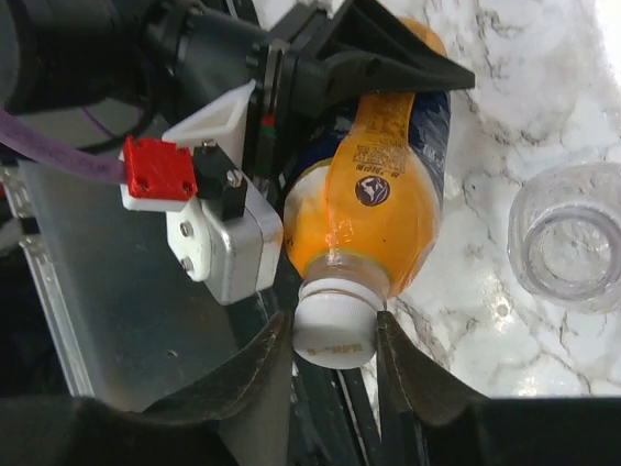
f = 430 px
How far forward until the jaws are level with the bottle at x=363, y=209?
Still 0.038 m.
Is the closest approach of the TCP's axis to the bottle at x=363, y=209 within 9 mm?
No
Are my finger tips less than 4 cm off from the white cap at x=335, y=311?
Yes
